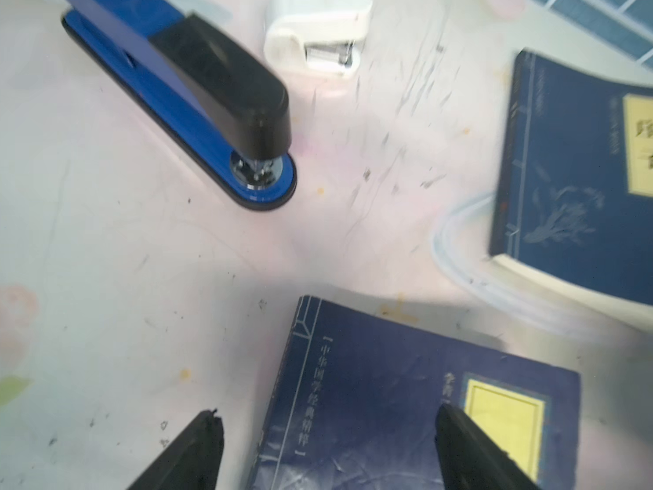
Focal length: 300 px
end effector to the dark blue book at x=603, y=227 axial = 11.7 cm
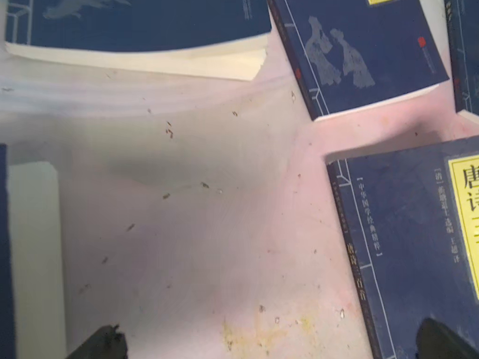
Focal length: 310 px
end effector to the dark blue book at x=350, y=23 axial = 19.9 cm
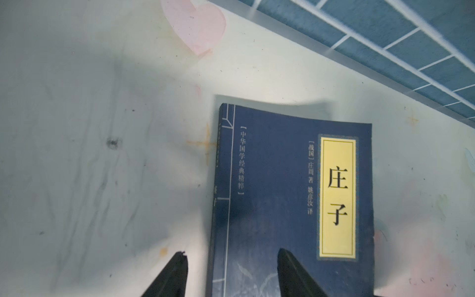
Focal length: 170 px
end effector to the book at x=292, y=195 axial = 4.3 cm
